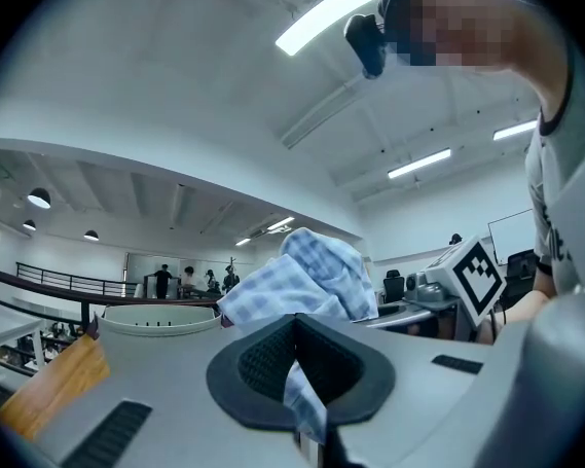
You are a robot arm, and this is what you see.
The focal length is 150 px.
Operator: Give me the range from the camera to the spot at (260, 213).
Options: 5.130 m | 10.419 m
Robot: 5.130 m
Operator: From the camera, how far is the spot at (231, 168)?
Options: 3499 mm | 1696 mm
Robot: 1696 mm
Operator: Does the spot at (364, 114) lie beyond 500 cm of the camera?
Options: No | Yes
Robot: No
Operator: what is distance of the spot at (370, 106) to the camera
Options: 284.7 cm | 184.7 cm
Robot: 184.7 cm
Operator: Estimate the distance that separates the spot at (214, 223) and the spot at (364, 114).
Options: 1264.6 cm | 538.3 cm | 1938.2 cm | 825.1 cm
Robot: 538.3 cm
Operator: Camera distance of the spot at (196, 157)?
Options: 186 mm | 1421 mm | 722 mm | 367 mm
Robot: 1421 mm
